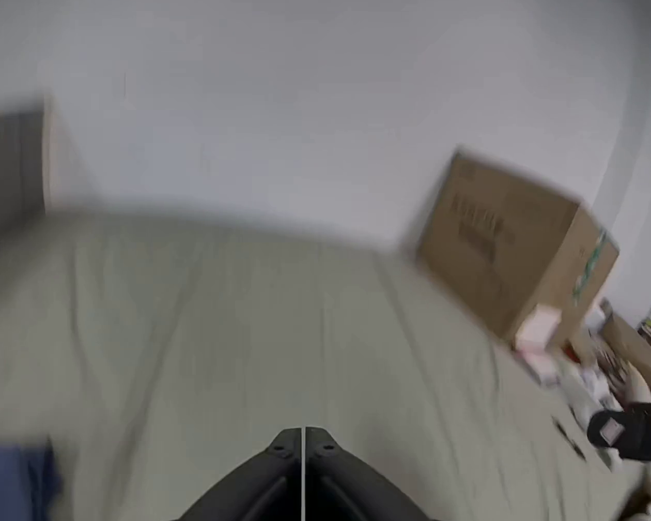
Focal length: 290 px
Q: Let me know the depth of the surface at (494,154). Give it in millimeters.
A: 1183 mm
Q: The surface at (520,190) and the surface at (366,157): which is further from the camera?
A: the surface at (366,157)
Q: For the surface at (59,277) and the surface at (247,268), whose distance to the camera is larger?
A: the surface at (247,268)
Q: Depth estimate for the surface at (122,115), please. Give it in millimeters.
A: 737 mm
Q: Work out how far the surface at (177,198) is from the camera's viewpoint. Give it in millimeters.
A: 924 mm
